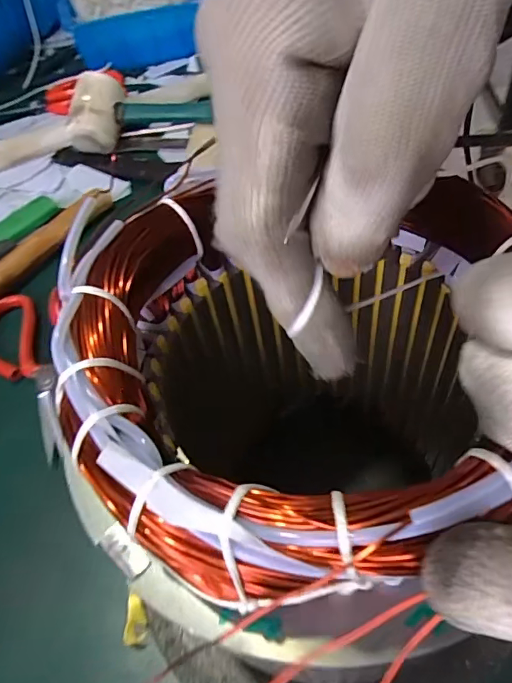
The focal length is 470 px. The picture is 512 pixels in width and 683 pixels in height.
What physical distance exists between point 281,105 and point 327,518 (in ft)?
0.266

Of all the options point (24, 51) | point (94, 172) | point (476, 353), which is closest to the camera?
point (476, 353)

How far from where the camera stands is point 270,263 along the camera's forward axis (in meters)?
0.111

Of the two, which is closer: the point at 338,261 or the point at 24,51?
the point at 338,261

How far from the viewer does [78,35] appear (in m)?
0.594

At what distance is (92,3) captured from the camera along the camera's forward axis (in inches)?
23.16

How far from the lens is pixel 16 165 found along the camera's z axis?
0.515 m

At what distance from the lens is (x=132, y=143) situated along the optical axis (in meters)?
0.532

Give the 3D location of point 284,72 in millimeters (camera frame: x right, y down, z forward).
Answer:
(6, -52, 93)

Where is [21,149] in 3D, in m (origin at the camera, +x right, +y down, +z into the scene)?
(-0.236, -0.196, 0.514)

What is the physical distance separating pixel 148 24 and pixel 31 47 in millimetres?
205

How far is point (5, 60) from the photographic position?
2.143 ft

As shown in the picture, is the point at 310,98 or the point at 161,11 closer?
the point at 310,98

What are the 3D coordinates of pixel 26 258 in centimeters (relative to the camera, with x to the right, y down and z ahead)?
(-18.2, -6.6, 40.3)

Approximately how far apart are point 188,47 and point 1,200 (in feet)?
1.074

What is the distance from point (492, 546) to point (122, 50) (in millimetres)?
692

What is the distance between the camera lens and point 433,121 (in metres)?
0.093

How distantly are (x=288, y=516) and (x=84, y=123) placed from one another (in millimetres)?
488

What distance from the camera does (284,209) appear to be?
105 millimetres

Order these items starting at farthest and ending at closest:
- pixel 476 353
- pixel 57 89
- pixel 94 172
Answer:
pixel 57 89, pixel 94 172, pixel 476 353

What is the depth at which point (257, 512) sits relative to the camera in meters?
0.087

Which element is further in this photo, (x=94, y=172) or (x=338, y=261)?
(x=94, y=172)

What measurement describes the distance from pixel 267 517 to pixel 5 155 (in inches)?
21.13
